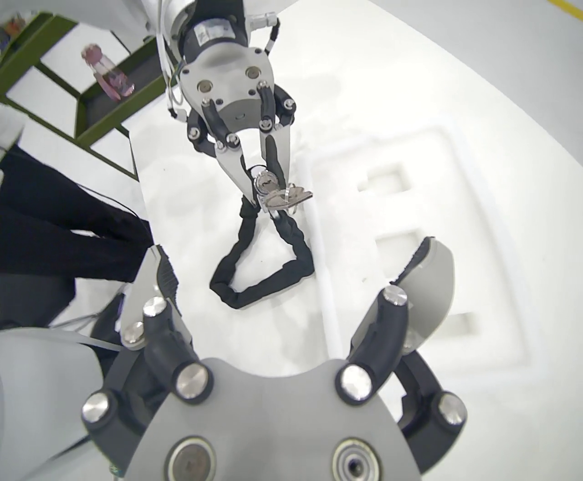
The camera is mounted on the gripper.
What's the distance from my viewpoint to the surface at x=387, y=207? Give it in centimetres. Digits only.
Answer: 26.0
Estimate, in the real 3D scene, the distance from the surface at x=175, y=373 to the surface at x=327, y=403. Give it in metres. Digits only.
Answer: 0.042
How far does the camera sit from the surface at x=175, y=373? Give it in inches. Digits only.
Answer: 2.3
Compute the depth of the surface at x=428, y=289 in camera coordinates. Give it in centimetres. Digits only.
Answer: 7.4
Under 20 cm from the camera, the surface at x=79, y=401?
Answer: no
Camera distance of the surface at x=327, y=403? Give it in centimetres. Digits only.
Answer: 5.4
